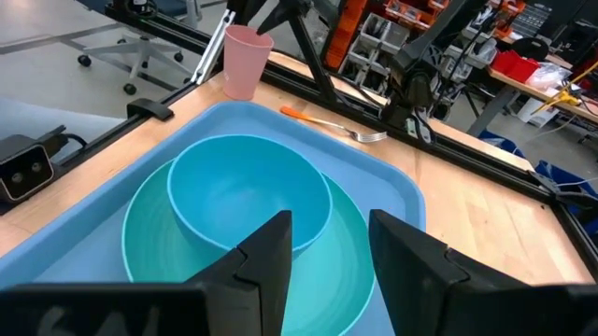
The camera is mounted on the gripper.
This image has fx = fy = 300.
Query: Which is positioned closer to the gripper's fingertips, the bowl seen at <241, 177> or the tray seen at <71, 253>?
Result: bowl
Query: Which horizontal direction does the tray seen at <71, 253> take toward the cup in this image, right or left?
Result: right
Query: The bowl seen at <241, 177> is staying where it is; to get the cup there, must it go farther from the camera or closer to it?
Result: closer
Query: For reaching the cup, does the tray seen at <71, 253> go up or down in the picture?
Result: up
